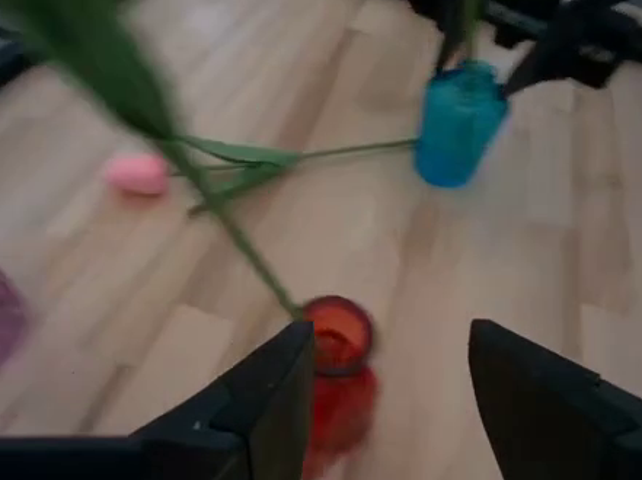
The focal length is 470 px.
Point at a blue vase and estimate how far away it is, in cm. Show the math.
Location: (463, 102)
Endpoints: (452, 187), (473, 62)
Size in pixels = √((473 - 452)² + (187 - 62)²) = 127 px
Physical size ≈ 10.3 cm
Depth = focal length × physical size / size in pixels = 470 × 10.3 / 127 = 38.1 cm
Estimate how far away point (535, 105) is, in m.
0.519
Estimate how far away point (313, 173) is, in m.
0.407
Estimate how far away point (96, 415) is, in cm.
26.5
